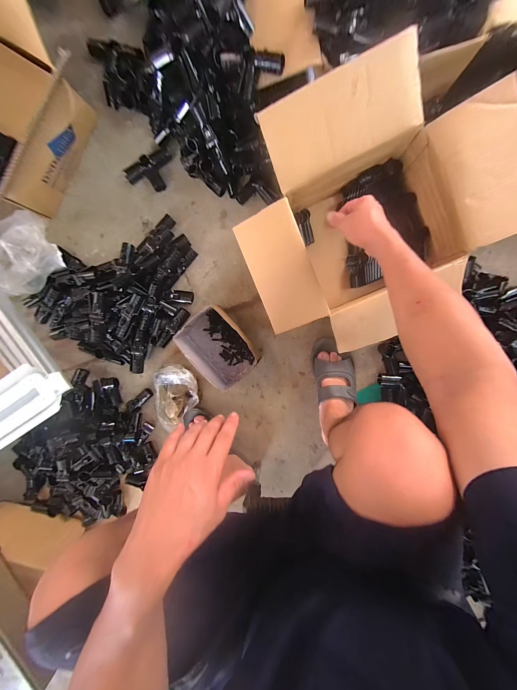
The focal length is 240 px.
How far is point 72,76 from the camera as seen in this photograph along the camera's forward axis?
0.672 metres

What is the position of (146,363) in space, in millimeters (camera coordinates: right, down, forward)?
(-333, 56, 726)

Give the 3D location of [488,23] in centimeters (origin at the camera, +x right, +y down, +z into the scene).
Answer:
(44.5, -62.1, 47.2)

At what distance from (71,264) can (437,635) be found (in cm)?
94.8

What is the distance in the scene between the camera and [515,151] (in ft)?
1.477

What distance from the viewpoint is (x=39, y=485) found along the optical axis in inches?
32.75

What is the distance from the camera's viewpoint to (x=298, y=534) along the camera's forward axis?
407 mm

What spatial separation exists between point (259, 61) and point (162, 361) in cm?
72.1

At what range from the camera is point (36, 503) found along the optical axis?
2.805ft

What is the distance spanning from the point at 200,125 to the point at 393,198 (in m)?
0.481

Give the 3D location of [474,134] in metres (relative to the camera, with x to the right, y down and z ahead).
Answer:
(0.413, -0.401, 0.466)

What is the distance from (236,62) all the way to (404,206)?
0.479 meters

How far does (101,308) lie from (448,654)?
785 millimetres

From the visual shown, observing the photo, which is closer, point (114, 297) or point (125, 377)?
point (114, 297)

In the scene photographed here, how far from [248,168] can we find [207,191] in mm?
125

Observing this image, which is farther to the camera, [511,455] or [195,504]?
[195,504]

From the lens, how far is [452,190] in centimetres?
50.0

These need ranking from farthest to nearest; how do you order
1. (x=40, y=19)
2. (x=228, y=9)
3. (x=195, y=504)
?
(x=40, y=19)
(x=228, y=9)
(x=195, y=504)

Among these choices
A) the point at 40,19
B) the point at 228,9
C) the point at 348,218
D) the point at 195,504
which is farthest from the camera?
the point at 40,19

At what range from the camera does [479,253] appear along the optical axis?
63.0cm

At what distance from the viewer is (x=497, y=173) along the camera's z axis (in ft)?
1.519

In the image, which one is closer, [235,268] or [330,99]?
[330,99]

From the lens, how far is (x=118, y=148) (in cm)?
66.2
